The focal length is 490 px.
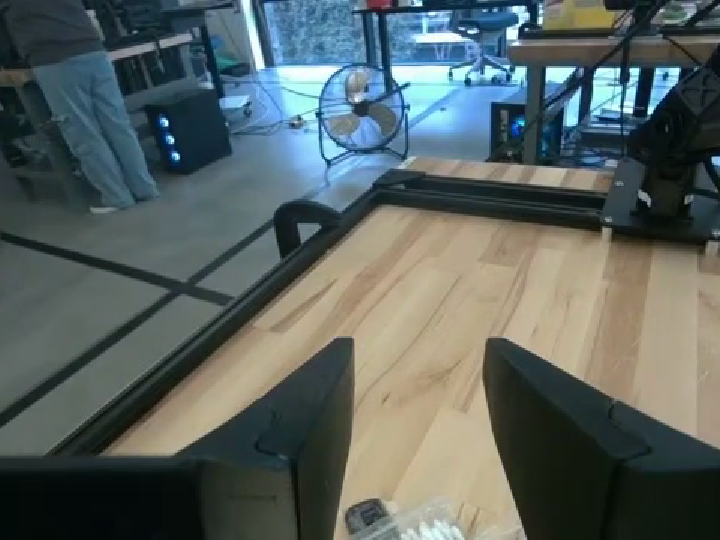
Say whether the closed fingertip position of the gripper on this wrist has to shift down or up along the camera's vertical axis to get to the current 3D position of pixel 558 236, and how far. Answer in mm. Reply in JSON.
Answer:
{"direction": "up", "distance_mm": 61}

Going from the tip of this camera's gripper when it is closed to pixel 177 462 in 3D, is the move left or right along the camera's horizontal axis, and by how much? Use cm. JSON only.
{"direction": "left", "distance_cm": 2.8}

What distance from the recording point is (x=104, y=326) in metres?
2.095

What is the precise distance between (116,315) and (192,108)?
1931mm

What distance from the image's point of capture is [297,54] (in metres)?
5.173

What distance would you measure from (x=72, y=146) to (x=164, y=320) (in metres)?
1.574

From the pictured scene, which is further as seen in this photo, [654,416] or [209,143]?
[209,143]

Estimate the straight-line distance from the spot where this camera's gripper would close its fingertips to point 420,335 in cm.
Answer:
35.4

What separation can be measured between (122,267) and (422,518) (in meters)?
2.548

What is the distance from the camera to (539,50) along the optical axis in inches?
64.39

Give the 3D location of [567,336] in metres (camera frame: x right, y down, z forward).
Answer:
(0.187, 0.060, 0.427)

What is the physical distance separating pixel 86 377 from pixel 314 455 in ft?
6.733

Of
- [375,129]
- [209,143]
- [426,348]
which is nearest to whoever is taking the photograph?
[426,348]

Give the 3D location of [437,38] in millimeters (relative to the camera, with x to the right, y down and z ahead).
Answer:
(744, -2219, 4621)

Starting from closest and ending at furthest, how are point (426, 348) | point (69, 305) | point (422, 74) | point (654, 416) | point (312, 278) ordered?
point (654, 416), point (426, 348), point (312, 278), point (69, 305), point (422, 74)

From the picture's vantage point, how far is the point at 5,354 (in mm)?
2015

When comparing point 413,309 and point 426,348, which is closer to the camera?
point 426,348

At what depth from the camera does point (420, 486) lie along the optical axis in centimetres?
32.4

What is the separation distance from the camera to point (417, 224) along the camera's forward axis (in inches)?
25.46

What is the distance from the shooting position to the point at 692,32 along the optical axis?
1447 millimetres

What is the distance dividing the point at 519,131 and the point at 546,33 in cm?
60.6

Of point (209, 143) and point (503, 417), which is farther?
point (209, 143)

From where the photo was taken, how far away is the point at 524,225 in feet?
1.984

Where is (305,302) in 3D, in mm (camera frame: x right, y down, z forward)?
(-59, 35, 531)

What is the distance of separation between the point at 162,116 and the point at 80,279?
145.3cm

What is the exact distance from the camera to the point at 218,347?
0.481m

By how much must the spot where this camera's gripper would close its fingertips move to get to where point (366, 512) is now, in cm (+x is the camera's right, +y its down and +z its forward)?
(-1.1, 13.8, 20.5)
